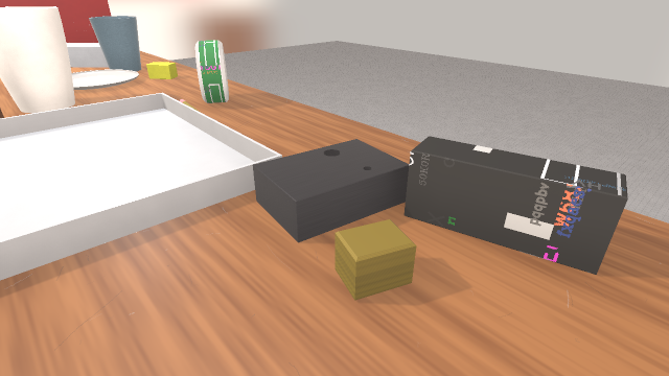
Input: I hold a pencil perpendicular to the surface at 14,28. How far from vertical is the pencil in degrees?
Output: About 87 degrees.
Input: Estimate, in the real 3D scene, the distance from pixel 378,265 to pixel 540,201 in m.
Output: About 0.108 metres.
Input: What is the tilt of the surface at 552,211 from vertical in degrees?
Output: About 0 degrees.
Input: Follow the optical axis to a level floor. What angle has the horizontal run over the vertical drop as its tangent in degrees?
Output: About 62 degrees.
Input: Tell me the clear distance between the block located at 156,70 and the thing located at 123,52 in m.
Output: About 0.068 metres.
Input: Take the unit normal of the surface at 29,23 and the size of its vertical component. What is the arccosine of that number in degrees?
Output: About 88 degrees.
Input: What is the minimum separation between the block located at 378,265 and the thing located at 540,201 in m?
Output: About 0.050 metres.
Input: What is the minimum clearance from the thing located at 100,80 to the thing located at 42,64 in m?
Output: About 0.037 metres.
